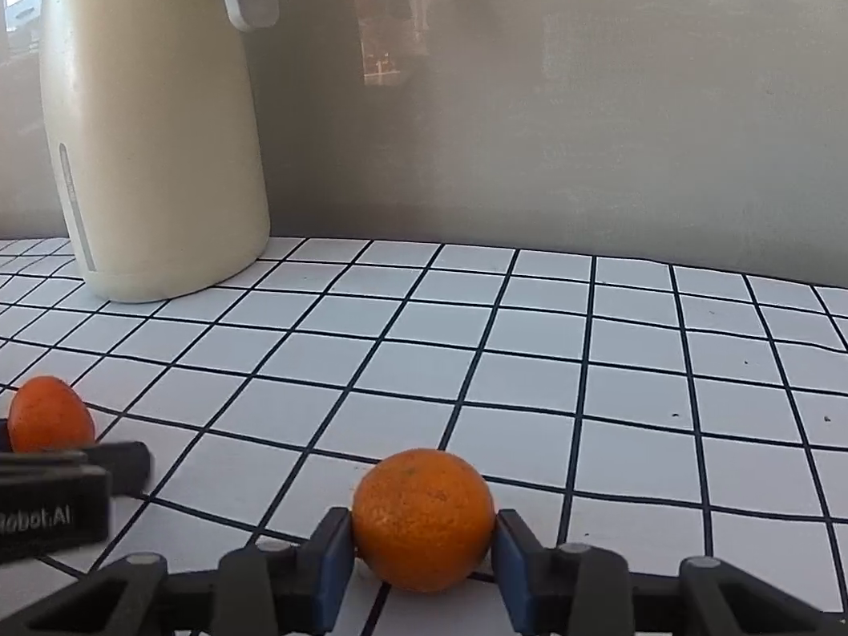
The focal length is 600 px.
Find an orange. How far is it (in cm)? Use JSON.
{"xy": [422, 508], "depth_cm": 13.3}
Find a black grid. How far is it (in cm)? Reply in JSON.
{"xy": [338, 355], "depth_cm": 27.4}
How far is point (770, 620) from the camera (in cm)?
7.0
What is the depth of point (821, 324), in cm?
27.9
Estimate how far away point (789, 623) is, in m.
0.067
